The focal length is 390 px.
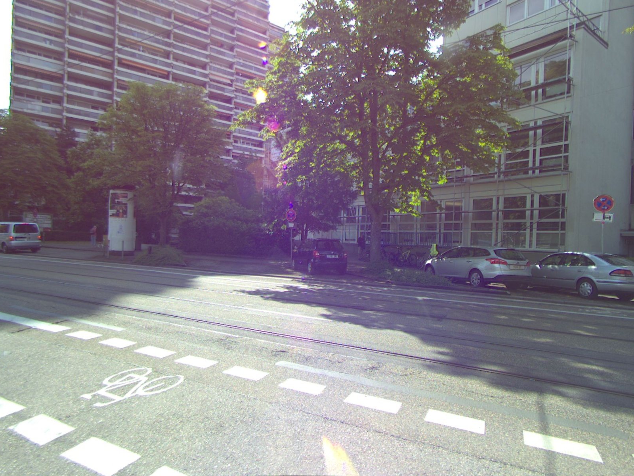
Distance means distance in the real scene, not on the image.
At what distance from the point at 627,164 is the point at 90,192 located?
1856 inches

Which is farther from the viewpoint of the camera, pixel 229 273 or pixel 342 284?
pixel 229 273

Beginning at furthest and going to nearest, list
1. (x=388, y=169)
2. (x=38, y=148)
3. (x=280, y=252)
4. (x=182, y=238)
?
(x=38, y=148) → (x=182, y=238) → (x=280, y=252) → (x=388, y=169)

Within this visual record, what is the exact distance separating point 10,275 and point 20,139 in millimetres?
25245

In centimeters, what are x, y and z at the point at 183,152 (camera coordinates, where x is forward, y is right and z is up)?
(2275, -795, 488)

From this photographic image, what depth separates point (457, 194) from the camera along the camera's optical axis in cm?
2450

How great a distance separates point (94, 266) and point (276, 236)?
1171cm

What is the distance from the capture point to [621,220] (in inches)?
955

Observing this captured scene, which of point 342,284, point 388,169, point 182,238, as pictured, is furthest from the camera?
point 182,238

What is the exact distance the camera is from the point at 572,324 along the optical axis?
6962 mm

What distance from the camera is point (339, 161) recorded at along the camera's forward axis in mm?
19782

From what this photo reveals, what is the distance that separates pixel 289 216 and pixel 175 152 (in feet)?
26.6

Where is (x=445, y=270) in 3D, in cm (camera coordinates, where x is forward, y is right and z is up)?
(1530, 494, -120)

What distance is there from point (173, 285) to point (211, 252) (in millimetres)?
16786

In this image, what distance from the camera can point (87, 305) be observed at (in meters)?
6.89

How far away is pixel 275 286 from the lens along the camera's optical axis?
10.5m

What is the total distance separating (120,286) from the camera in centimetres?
930

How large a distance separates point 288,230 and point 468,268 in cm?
1193

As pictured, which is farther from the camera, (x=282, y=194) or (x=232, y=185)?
(x=232, y=185)

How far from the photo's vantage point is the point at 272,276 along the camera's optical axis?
44.3 ft

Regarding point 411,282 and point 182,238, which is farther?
point 182,238

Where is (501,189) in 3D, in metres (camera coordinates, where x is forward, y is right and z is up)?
(22.28, 10.20, 2.61)

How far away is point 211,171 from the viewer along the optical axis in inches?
963
